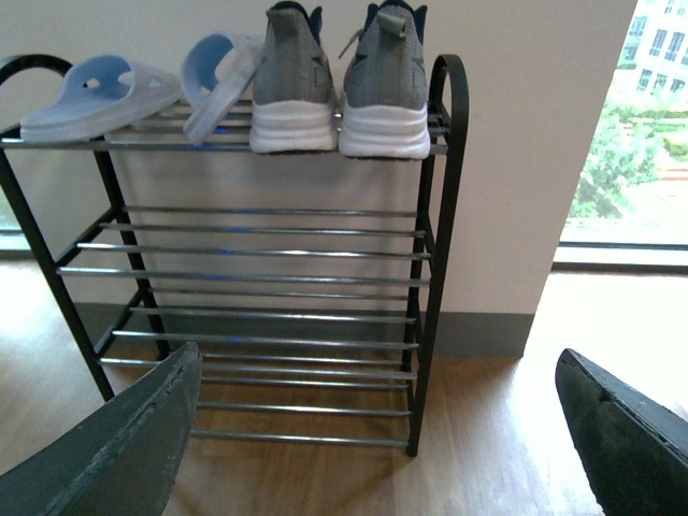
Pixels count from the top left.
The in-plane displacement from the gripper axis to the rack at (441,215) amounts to 8.7cm right and 10.2cm down.
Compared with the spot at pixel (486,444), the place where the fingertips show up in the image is higher.
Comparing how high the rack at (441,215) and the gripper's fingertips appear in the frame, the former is higher.
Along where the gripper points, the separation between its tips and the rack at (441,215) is 31.6cm.
